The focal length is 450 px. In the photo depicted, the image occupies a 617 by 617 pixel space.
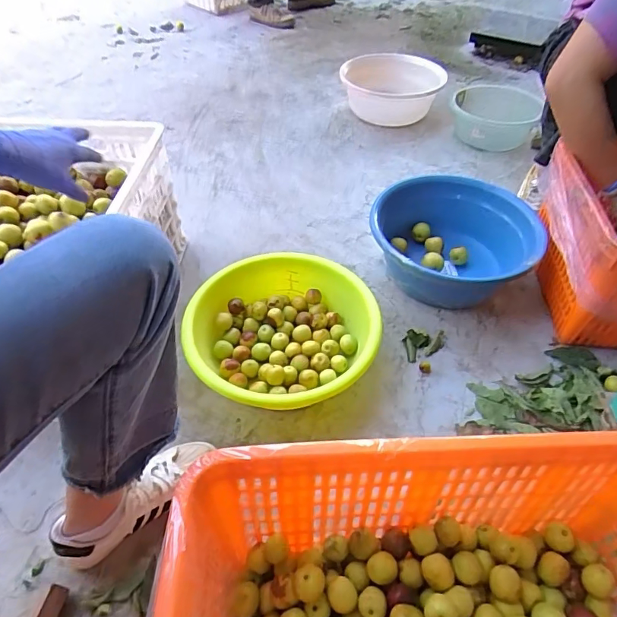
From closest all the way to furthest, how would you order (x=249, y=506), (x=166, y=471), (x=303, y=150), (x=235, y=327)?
1. (x=249, y=506)
2. (x=166, y=471)
3. (x=235, y=327)
4. (x=303, y=150)

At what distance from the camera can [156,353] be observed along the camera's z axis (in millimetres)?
471

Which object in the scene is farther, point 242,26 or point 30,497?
point 242,26

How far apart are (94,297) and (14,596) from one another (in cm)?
48.1

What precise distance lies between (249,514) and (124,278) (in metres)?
0.314

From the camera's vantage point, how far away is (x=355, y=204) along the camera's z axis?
118.5 centimetres

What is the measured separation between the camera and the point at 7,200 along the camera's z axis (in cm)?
80.2

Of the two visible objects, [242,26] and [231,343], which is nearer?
[231,343]

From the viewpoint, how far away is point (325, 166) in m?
1.371

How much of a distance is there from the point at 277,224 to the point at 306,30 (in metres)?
1.531

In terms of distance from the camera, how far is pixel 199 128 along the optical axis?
1478 mm

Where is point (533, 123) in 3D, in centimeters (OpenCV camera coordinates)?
(68.2, -56.2, 137.2)

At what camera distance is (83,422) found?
1.574 ft

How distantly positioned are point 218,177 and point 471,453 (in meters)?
1.031

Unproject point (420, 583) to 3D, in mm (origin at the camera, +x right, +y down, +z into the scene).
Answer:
(133, 326, 535)

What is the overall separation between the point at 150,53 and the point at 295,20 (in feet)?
2.683

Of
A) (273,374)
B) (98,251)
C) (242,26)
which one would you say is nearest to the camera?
(98,251)

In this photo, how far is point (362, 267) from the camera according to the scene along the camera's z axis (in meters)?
1.038

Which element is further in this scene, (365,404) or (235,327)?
(235,327)

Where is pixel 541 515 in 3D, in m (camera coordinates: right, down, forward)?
(0.297, 0.264, 0.575)

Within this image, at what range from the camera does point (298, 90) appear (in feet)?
5.768

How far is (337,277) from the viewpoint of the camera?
0.876m

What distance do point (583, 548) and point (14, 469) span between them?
33.90 inches
